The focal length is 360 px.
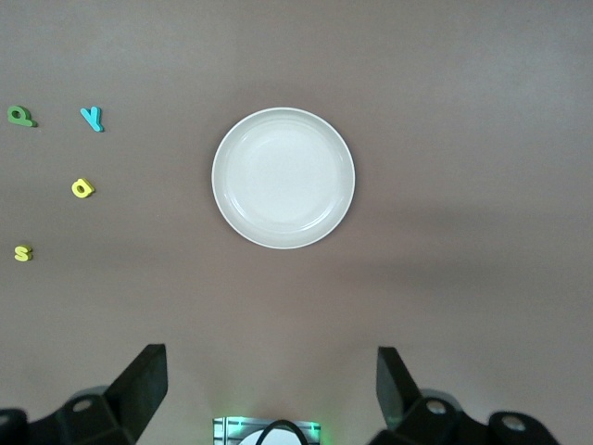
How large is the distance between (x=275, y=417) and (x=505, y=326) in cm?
43.1

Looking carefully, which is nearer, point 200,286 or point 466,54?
point 466,54

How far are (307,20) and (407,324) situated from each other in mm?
480

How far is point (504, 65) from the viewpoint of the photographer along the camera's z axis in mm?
476

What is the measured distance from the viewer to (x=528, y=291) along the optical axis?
0.57 metres

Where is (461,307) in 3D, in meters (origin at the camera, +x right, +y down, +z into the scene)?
(0.266, 0.136, 0.582)

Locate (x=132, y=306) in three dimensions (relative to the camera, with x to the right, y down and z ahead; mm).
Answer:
(-273, 135, 583)

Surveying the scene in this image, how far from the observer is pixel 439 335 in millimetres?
597

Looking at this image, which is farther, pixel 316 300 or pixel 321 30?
pixel 316 300

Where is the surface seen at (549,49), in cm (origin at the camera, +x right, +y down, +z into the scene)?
(33.2, -23.1, 47.1)

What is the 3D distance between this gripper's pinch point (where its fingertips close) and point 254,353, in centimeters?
47.8

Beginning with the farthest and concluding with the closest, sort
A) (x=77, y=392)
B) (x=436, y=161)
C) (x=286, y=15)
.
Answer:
(x=77, y=392) > (x=436, y=161) > (x=286, y=15)

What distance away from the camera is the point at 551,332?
595 millimetres

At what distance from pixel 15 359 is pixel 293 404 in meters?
0.49

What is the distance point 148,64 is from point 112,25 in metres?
0.06

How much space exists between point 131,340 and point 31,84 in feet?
1.35

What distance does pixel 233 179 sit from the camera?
0.51 m

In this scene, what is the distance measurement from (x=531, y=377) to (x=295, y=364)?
0.41 m

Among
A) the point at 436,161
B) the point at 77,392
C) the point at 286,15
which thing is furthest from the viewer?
the point at 77,392

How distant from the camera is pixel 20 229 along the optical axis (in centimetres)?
54.4

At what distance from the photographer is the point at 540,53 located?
1.548 feet

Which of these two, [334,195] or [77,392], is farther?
[77,392]

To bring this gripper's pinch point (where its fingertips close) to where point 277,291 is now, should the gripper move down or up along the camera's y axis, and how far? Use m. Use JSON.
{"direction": "down", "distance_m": 0.048}

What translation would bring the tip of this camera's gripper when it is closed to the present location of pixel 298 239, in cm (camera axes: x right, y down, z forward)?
(1.1, -3.7, 36.9)

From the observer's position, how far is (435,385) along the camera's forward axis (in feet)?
2.06

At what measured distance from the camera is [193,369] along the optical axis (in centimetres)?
61.9

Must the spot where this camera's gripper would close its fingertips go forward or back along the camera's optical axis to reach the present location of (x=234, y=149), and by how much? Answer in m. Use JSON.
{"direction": "forward", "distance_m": 0.335}
